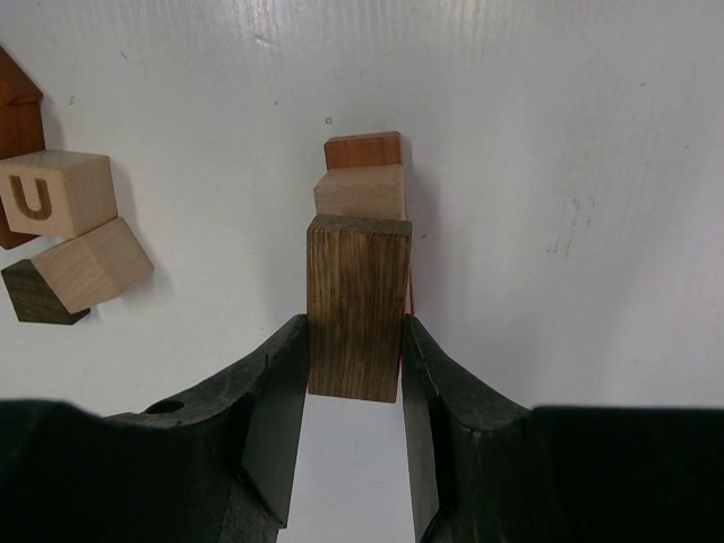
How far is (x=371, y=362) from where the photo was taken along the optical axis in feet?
0.454

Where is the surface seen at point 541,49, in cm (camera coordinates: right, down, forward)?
(6.4, -8.3, 16.5)

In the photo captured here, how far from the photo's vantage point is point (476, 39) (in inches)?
6.52

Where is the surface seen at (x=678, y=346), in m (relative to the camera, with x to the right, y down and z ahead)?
(0.149, 0.038, 0.213)

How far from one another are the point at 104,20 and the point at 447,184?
15.3 centimetres

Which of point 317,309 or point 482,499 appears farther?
point 317,309

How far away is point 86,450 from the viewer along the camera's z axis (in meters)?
0.039

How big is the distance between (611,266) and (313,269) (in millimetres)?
143

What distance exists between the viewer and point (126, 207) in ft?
0.682

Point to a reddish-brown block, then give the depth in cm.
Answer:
[362,151], 17.4 cm

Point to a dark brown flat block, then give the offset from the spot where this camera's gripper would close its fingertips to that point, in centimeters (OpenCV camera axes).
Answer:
[359,307], offset (0.2, -0.7, -1.8)

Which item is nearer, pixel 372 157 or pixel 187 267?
pixel 372 157

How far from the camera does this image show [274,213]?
203mm

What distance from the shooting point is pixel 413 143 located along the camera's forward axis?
184mm

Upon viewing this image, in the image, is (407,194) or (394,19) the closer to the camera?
(394,19)

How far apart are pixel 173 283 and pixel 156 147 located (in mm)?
67

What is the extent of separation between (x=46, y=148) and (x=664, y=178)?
0.881 feet

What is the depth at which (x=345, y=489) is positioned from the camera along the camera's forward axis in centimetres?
27.6

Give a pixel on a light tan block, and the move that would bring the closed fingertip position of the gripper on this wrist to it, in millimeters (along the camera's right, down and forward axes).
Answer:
(360, 190), offset (2, -45, 1)

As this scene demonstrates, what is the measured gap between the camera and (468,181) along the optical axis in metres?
0.189
